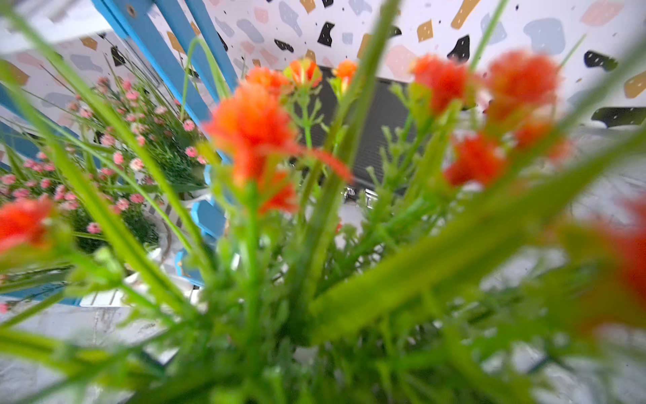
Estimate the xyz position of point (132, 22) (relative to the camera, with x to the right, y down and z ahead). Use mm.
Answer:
(-115, -103, 140)

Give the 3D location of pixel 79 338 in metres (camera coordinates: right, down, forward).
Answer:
(-0.345, 0.186, 0.326)

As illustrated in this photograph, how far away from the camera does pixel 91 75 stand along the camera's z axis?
0.54 m

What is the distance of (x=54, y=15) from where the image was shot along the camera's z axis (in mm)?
151

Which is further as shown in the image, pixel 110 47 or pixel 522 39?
pixel 110 47

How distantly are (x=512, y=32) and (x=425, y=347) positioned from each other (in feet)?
1.43

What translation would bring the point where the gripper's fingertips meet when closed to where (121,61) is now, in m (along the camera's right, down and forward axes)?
(-0.505, -0.381, 0.482)

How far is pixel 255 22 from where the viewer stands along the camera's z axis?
455mm

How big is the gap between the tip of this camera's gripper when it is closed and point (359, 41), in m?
0.46

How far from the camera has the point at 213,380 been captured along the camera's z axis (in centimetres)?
5.6

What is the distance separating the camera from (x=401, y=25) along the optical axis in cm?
36.7

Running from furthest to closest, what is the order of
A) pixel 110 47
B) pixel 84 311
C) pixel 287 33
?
pixel 110 47 → pixel 287 33 → pixel 84 311

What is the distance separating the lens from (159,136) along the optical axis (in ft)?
0.73

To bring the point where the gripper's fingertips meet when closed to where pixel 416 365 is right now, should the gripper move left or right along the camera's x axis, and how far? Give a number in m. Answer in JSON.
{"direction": "right", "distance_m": 0.024}

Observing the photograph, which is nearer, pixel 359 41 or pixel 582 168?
pixel 582 168

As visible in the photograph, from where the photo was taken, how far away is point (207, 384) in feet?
0.18

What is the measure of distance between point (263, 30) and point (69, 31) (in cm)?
38.4

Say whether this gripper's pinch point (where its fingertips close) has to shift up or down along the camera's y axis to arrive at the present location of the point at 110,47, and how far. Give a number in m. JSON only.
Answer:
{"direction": "up", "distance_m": 0.400}

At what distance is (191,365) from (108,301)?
0.41 meters

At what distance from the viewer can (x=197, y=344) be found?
2.44 inches

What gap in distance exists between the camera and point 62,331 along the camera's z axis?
0.34 meters

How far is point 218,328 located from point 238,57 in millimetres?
617

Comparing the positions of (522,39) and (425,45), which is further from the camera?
(425,45)

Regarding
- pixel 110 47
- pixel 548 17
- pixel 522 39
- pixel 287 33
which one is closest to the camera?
pixel 548 17

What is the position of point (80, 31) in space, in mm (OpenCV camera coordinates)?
(-160, -106, 152)

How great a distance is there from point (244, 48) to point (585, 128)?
63.9 cm

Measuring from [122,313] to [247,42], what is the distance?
1.725ft
